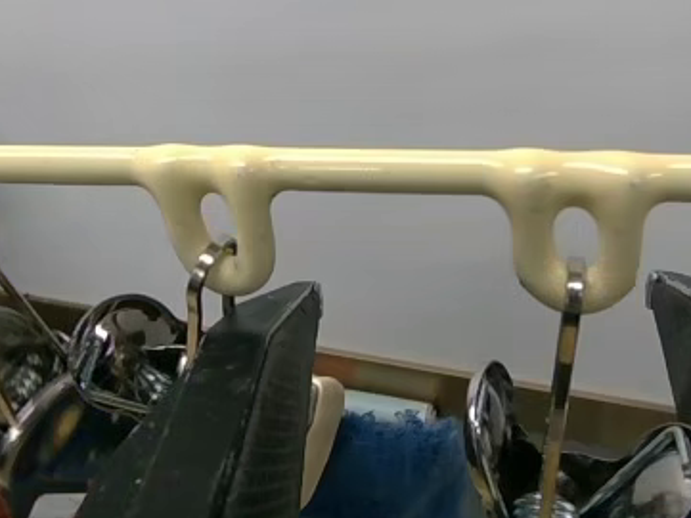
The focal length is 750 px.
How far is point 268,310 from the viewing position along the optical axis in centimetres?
9.0

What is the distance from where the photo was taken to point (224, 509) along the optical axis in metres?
0.06

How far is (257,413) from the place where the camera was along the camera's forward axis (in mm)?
73

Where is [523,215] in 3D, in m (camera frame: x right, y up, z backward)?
(0.024, 0.006, -0.099)

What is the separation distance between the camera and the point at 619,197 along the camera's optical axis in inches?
3.77

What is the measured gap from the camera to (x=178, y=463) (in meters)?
0.07

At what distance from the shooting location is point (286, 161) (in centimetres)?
11.0

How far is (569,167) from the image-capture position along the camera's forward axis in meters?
0.10

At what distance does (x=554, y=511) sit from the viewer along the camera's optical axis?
0.322 ft

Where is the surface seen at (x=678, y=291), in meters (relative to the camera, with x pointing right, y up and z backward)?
(0.042, -0.004, -0.092)

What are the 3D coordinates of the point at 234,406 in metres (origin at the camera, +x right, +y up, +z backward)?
(-0.010, -0.014, -0.072)

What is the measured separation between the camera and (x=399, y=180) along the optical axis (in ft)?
0.35
